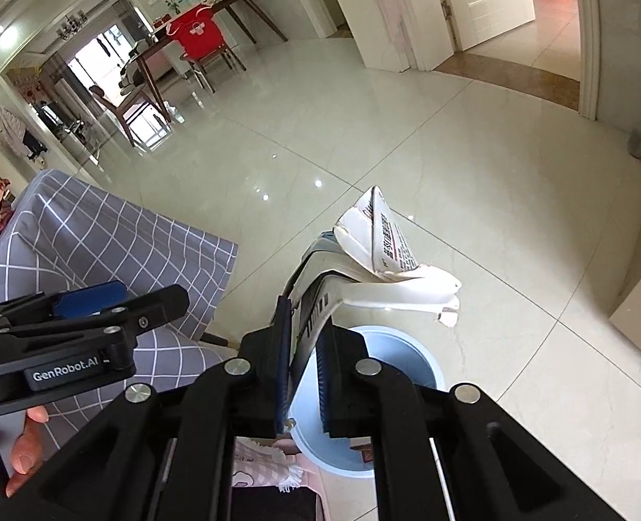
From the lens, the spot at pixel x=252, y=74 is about 240.3 centimeters away.
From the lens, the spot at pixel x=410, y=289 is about 9.6 centimeters away.
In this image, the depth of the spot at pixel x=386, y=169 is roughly 108.1 centimeters.
